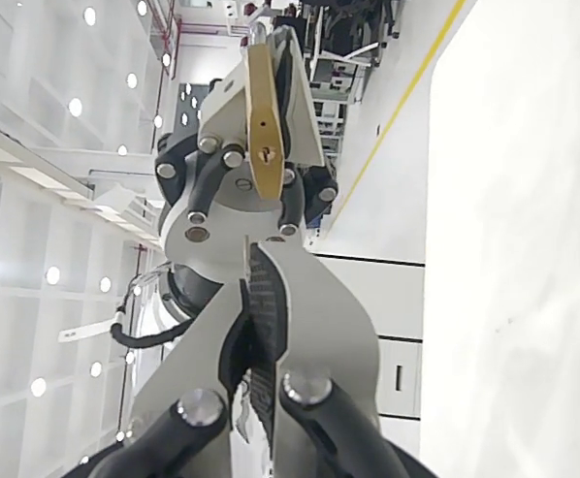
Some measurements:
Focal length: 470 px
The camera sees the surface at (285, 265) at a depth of 4.5 inches.
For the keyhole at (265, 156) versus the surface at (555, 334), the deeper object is the surface at (555, 334).
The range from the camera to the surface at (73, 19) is 183.0 inches.
